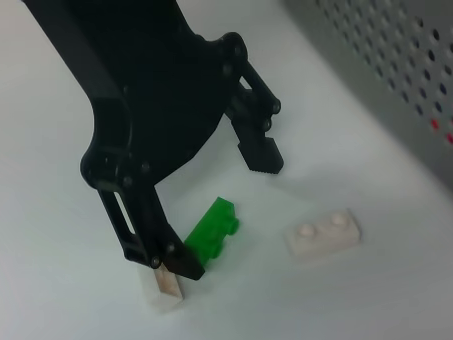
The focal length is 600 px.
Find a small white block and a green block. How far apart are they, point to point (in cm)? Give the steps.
Small white block: at (163, 292), depth ≈ 29.4 cm
Green block: at (214, 231), depth ≈ 29.1 cm
Offset across the image ≈ 3.8 cm
Depth offset = 29.4 − 29.1 = 0.3 cm
Distance = √(offset across the image² + depth offset²) = √(3.8² + 0.3²) = 3.8 cm
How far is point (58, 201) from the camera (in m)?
0.34
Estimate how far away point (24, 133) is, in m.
0.38
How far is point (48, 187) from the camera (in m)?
0.35
